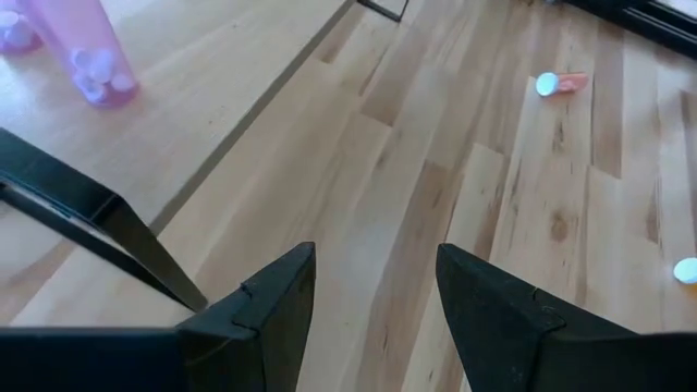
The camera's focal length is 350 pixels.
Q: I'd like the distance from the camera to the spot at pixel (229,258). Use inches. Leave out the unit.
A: 11.2
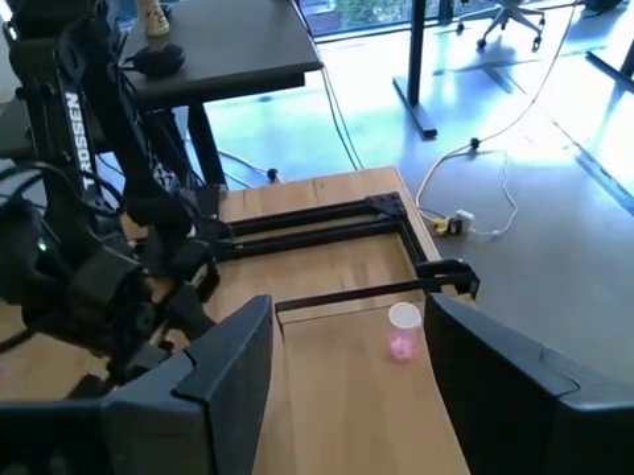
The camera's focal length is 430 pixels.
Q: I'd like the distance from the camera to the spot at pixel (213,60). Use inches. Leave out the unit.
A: 37.2
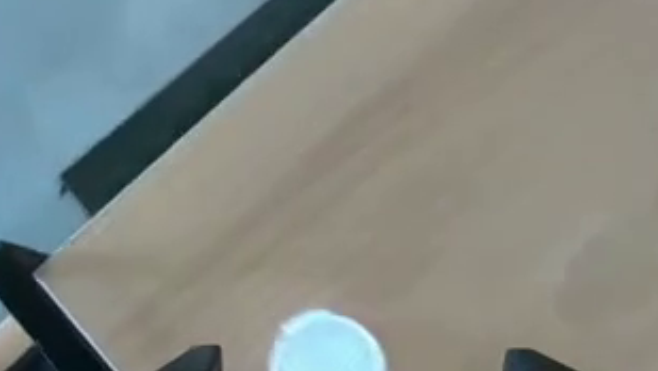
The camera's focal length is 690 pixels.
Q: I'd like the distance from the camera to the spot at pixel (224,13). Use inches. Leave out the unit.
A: 53.2
